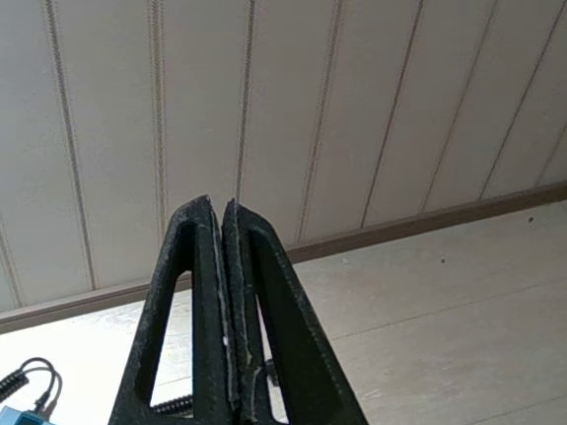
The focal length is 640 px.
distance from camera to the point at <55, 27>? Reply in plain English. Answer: Its depth is about 0.655 meters.
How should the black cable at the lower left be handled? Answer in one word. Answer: Gently
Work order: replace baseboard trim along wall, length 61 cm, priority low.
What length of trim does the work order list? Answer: 61 cm
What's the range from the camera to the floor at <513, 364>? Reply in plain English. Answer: The floor at <513, 364> sits about 0.936 meters away.
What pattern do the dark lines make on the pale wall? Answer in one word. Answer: Stripes
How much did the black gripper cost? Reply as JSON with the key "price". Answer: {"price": "can't tell from the photo"}
